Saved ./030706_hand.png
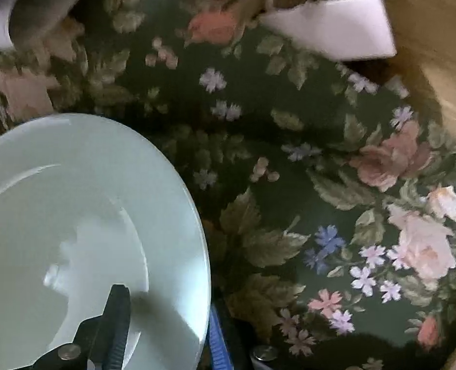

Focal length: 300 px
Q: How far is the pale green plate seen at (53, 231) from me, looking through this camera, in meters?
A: 0.127 m
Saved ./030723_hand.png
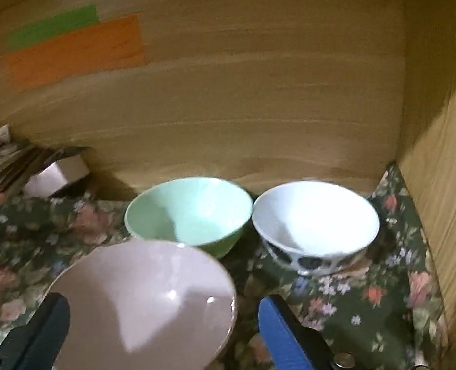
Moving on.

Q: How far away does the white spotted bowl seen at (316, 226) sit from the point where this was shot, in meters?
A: 0.350 m
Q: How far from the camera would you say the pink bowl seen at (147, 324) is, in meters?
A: 0.231 m
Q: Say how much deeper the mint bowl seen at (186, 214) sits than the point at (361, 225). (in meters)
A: 0.073 m
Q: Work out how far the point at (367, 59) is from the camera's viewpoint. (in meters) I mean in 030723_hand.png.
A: 0.315 m
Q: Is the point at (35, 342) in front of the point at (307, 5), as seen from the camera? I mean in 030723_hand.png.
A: yes
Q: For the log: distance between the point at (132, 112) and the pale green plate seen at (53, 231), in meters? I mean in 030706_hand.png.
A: 0.075 m
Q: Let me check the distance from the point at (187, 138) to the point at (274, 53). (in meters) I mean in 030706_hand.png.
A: 0.083 m
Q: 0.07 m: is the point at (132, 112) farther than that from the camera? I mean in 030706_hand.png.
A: yes
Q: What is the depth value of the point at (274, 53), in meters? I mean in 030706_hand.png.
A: 0.124 m
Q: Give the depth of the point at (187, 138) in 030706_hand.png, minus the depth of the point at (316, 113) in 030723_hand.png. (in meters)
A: -0.164 m
